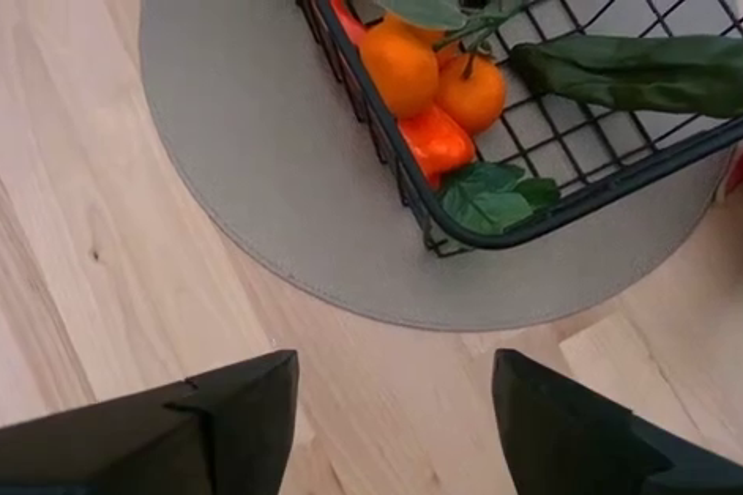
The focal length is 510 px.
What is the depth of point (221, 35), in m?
0.31
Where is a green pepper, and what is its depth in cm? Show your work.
Position in the image: (634, 66)
Edges: (657, 110), (661, 38)
Size in the image = sqrt((661 - 657)**2 + (110 - 38)**2) = 72 px
True size ~ 3.6 cm
Depth = focal length * true size / size in the image = 510 * 3.6 / 72 = 25.5 cm
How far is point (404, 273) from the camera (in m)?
0.29
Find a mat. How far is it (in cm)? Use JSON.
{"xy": [256, 174], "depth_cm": 29.5}
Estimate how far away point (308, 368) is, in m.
0.28
